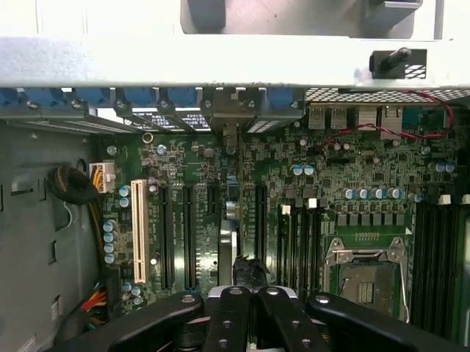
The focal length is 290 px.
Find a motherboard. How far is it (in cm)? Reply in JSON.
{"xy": [335, 210], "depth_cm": 25.3}
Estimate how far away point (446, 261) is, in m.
0.259
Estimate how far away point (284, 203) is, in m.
0.251
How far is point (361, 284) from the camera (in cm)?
25.8
